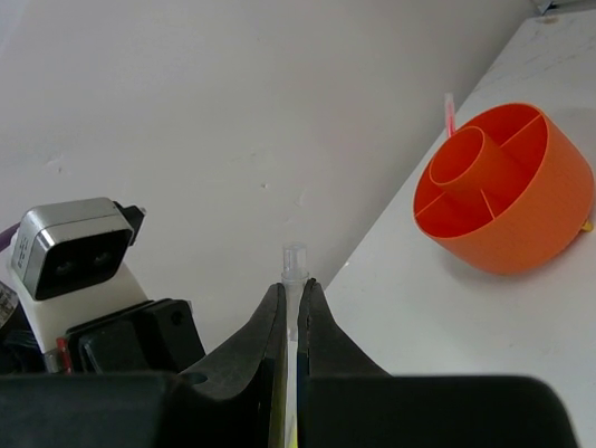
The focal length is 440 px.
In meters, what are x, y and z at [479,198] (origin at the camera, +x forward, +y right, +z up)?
(0.380, 0.159, 0.022)

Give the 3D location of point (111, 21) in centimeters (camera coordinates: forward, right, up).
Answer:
(57.3, -23.8, 25.7)

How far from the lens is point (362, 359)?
3.22 inches

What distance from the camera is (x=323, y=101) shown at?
651 millimetres

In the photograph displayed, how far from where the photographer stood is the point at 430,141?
0.70 m

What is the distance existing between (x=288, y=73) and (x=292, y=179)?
0.15 metres

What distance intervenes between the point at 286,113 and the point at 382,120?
14.8cm

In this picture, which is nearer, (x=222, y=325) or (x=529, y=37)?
(x=529, y=37)

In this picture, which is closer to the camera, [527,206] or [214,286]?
[527,206]

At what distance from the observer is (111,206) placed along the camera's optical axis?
0.695 ft

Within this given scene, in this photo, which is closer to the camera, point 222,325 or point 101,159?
point 101,159

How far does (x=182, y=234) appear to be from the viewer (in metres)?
0.68

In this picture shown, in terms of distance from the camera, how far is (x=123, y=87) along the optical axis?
600mm

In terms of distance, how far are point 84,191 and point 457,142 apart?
50.3 centimetres

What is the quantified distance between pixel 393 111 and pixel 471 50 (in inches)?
5.85

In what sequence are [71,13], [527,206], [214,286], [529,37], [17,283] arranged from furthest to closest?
[214,286]
[529,37]
[71,13]
[527,206]
[17,283]

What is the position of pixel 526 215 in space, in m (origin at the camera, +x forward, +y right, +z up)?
(0.338, 0.179, 0.007)

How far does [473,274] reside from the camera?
1.528 ft

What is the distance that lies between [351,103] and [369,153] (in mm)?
83

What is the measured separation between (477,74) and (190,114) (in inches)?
17.22

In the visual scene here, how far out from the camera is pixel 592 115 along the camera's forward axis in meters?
0.44

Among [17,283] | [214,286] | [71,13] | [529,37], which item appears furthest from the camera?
[214,286]

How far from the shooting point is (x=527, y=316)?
38.5 centimetres
